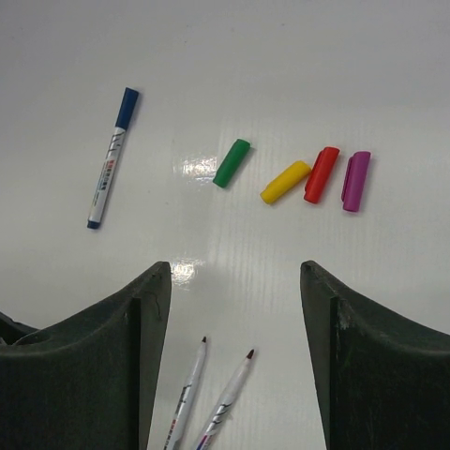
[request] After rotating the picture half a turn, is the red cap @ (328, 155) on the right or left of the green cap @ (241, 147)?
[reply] Left
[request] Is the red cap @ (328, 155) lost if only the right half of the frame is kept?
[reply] No
